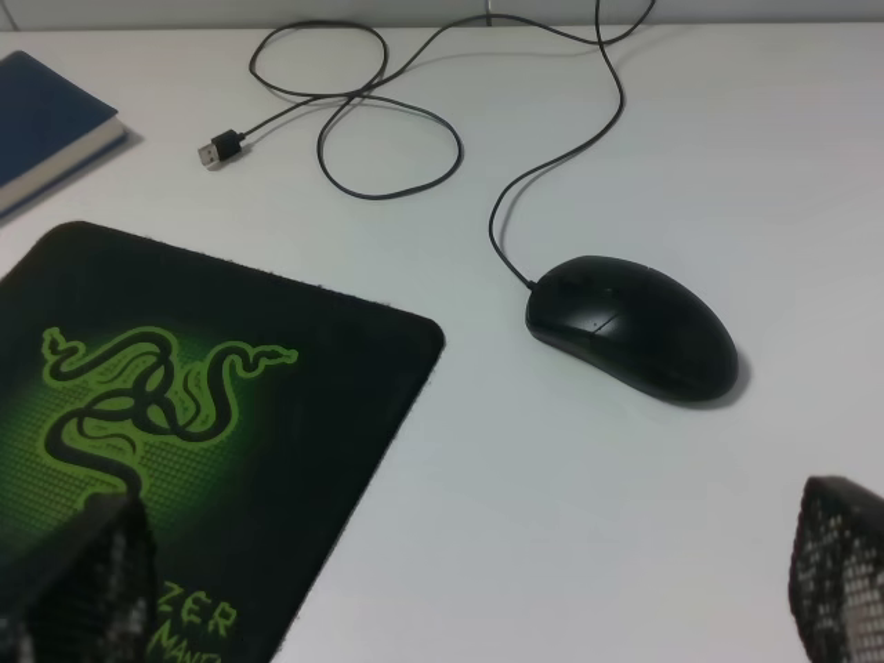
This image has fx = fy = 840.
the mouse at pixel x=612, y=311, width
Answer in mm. Probably around 59 millimeters.
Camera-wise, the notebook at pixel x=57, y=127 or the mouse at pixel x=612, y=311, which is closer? the mouse
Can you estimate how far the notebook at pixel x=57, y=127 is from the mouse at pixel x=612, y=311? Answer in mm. Close to 411 millimeters.
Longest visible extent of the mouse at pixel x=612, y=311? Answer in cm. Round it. Approximately 11 centimeters.
